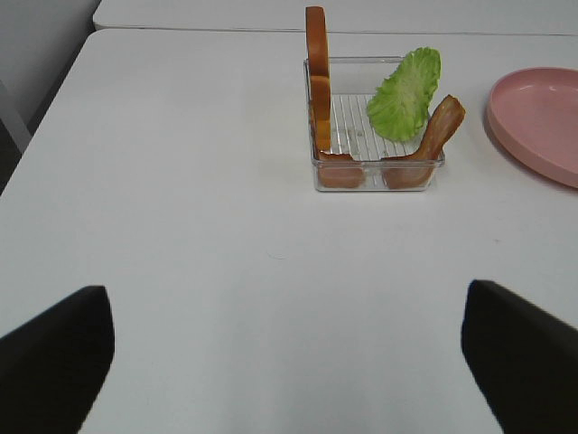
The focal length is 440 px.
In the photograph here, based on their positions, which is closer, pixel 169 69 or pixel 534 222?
pixel 534 222

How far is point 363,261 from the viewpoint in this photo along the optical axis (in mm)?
425

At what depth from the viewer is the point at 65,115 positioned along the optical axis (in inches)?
21.86

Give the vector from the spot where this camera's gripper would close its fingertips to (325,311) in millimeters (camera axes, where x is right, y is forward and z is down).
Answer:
(33, 268, 68)

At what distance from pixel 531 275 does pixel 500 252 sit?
32 millimetres

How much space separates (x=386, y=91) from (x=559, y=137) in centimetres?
21.1

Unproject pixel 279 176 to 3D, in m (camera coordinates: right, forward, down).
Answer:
(-0.009, 0.495, -0.023)

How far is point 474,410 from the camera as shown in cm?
33.8

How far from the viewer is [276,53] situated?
658 mm

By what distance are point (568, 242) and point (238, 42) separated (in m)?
0.51

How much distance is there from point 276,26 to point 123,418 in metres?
0.58

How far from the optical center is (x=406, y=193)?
48.3cm

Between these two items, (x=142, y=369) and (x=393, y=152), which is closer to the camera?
(x=142, y=369)

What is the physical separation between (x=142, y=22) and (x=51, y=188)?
35.3cm

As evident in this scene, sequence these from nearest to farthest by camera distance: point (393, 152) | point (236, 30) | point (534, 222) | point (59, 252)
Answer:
point (59, 252)
point (534, 222)
point (393, 152)
point (236, 30)

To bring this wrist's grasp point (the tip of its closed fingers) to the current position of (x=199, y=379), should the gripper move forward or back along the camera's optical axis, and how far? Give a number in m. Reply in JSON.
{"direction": "forward", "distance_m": 0.228}

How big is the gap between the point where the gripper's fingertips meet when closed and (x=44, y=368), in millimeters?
58

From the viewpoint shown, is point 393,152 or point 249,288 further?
point 393,152

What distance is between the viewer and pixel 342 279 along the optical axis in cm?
41.1

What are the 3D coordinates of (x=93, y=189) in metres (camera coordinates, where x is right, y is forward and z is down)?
(-0.206, 0.476, -0.008)

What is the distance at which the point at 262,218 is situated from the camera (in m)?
0.46

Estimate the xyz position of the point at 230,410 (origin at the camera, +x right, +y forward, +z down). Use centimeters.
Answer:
(-4.2, 33.4, 15.9)

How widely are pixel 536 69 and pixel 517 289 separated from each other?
331 millimetres

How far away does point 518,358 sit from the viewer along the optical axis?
9.7 cm

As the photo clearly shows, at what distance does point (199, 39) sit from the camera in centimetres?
67.7

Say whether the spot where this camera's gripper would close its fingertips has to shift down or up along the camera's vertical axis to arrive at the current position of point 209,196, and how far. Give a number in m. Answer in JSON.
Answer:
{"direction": "up", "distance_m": 0.032}

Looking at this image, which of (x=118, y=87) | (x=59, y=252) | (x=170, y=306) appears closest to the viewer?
(x=170, y=306)
